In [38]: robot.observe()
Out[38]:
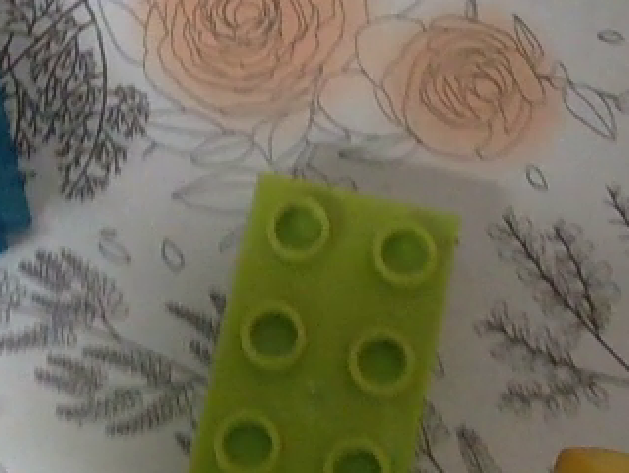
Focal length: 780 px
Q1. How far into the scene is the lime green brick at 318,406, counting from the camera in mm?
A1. 115 millimetres.

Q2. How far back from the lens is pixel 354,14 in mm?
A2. 142 millimetres.

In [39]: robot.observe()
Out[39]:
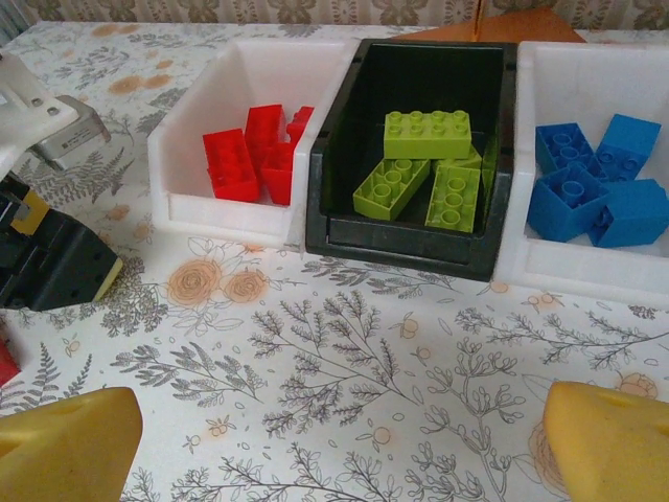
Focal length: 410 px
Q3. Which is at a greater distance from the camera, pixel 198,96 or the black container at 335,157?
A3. Pixel 198,96.

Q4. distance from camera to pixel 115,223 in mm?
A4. 352 millimetres.

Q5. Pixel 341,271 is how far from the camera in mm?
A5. 295 millimetres.

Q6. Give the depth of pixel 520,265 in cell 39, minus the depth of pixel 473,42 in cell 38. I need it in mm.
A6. 94 millimetres.

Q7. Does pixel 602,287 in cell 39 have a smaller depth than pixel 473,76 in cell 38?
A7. No.

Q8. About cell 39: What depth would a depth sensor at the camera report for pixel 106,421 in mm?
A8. 82 millimetres.

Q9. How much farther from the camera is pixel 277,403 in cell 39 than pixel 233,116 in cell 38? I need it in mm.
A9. 105 millimetres.

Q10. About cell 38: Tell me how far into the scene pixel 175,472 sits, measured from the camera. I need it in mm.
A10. 132 millimetres.

